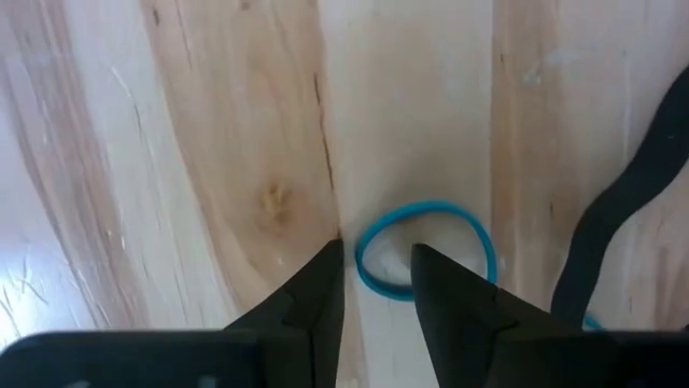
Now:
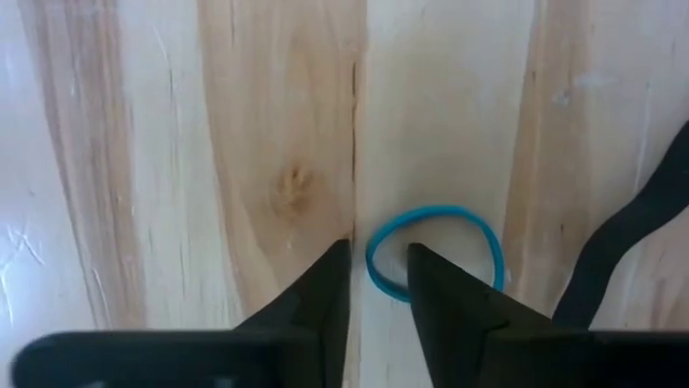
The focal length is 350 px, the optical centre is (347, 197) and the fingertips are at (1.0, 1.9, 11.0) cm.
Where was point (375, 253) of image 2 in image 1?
[364, 255]
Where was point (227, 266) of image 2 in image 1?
[223, 287]
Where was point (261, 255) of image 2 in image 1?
[253, 273]
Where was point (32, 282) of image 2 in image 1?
[43, 321]
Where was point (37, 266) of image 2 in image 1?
[44, 306]
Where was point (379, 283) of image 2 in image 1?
[370, 284]
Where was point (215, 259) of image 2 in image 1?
[210, 280]
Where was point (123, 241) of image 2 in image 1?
[119, 274]
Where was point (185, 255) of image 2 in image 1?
[181, 281]
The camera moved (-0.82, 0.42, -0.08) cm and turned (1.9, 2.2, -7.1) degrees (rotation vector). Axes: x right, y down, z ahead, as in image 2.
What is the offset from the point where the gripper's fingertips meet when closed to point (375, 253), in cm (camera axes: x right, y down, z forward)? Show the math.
In image 1: (364, 255)
Lens distortion: small
With the camera's turn undone = (364, 255) rotated by (-1.9, -2.2, 7.1) degrees = (343, 268)
Shift in x = 343 - 375 = -32 px
Pixels from centre = 343 - 347 = -4 px
Depth = (focal length * move right - pixels from centre * move ahead) / shift = (350 * (-0.82) - (-4) * (-0.08)) / (-32) = (-287 - 0.32) / (-32) = -287.32 / (-32) = 9.0 cm
Right of the camera = (x - centre x) * depth / focal length = (375 - 347) * 9.0 / 350 = 0.7 cm
Down from the camera = (y - centre y) * depth / focal length = (253 - 197) * 9.0 / 350 = 1.4 cm
From the fingertips = (right, down, depth) - fingertips = (0.7, 1.4, 9.0) - (1.0, 1.9, 11.0) = (-0.3, -0.5, -2.0) cm
Between the fingers? maybe
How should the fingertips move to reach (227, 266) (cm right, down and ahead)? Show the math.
In image 1: (223, 287)
Lens distortion: small
With the camera's turn undone = (223, 287) rotated by (-1.9, -2.2, 7.1) degrees = (195, 284)
Shift in x = 195 - 227 = -32 px
Pixels from centre = 195 - 347 = -152 px
Depth = (focal length * move right - pixels from centre * move ahead) / shift = (350 * (-0.82) - (-152) * (-0.08)) / (-32) = (-287 - 12.16) / (-32) = -299.16 / (-32) = 9.3 cm
Right of the camera = (x - centre x) * depth / focal length = (227 - 347) * 9.3 / 350 = -3.2 cm
Down from the camera = (y - centre y) * depth / focal length = (266 - 197) * 9.3 / 350 = 1.8 cm
From the fingertips = (right, down, depth) - fingertips = (-3.2, 1.8, 9.3) - (1.0, 1.9, 11.0) = (-4.2, -0.1, -1.7) cm
Between the fingers? maybe
